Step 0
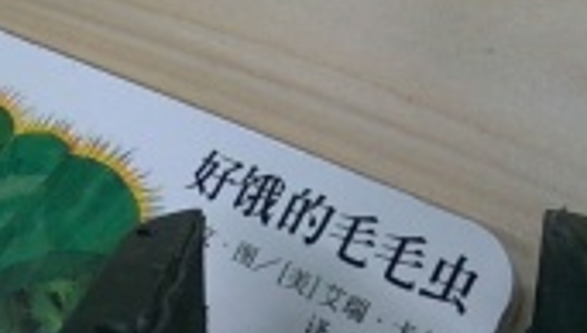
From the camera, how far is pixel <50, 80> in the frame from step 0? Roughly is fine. 6 in.
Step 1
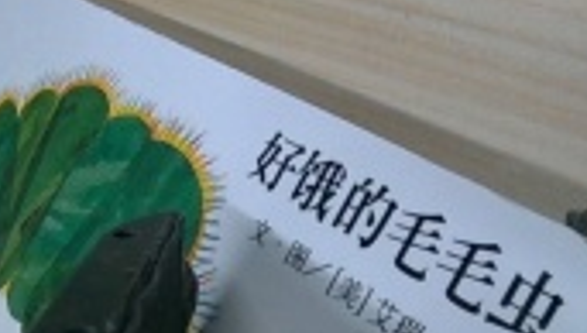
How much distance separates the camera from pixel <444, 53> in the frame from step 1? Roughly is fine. 5 in.
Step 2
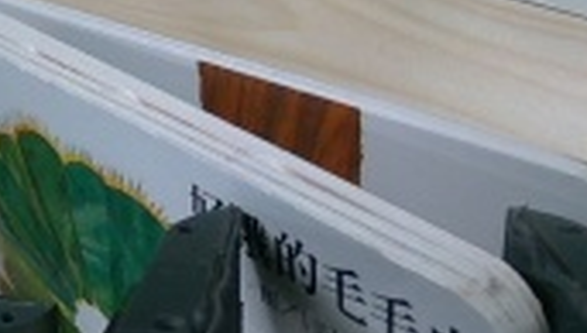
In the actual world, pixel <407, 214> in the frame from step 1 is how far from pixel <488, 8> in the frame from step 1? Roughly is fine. 2 in.
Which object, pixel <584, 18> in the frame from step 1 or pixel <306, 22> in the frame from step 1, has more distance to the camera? Pixel <306, 22> in the frame from step 1.
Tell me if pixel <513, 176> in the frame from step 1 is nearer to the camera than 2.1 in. No.
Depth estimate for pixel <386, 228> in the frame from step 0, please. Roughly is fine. 5 in.
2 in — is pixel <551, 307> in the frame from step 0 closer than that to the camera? No.
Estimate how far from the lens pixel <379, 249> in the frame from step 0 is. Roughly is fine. 5 in.
